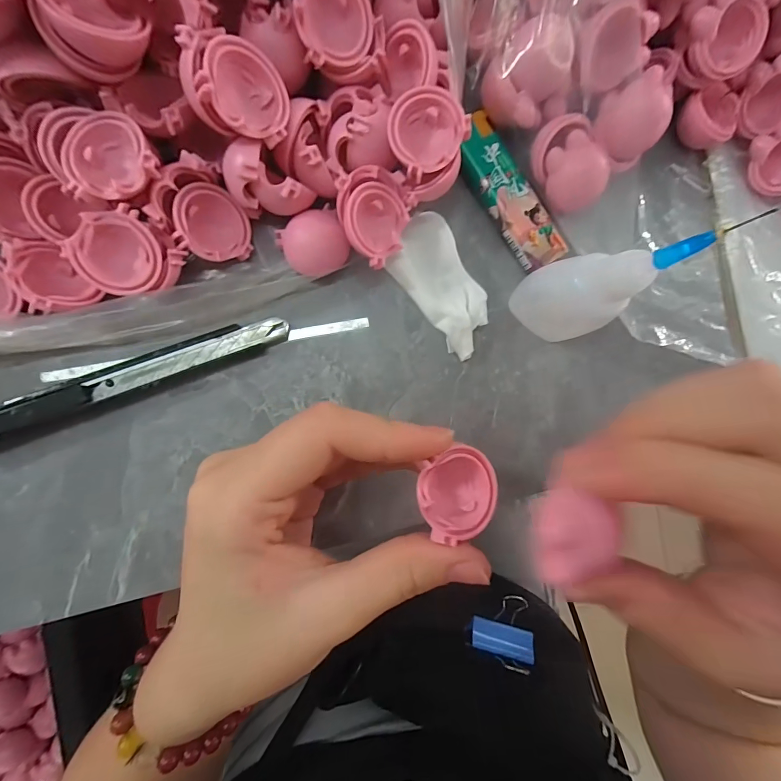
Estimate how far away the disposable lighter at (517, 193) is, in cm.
18.0
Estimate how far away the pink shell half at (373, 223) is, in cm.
16.0
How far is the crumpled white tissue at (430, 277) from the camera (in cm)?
17.6
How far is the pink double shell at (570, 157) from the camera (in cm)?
17.3
